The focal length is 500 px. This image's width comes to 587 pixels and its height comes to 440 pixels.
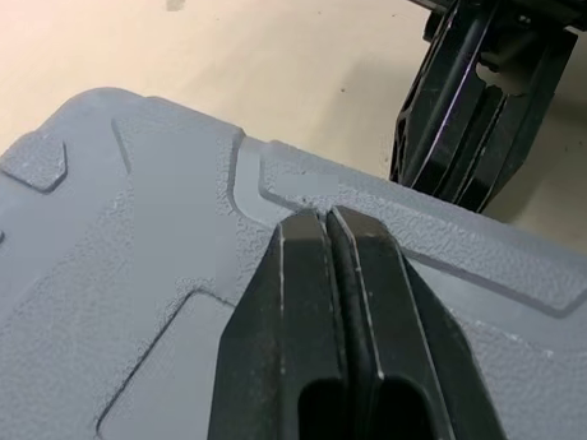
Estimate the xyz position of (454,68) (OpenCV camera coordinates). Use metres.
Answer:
(0.045, -0.042, 0.139)

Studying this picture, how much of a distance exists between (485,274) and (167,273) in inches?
2.48

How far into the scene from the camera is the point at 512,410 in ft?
0.269

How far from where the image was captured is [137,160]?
0.116 metres

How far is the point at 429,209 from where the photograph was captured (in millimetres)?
109

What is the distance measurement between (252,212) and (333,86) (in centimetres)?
12.1

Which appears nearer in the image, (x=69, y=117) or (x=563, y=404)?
(x=563, y=404)

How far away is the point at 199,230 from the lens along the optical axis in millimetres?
106

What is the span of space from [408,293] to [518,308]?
38mm

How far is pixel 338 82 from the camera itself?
21.4cm

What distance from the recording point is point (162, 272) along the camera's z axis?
0.100 m

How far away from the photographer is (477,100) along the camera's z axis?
0.138 m

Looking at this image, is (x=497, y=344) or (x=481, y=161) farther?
(x=481, y=161)

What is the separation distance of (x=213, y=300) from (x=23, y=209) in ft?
0.157

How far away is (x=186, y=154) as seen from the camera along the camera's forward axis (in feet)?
0.386

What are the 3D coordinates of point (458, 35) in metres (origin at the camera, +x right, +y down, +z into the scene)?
(0.046, -0.052, 0.141)

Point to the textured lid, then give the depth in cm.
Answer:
(119, 350), 8.9 cm

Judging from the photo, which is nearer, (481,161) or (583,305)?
(583,305)
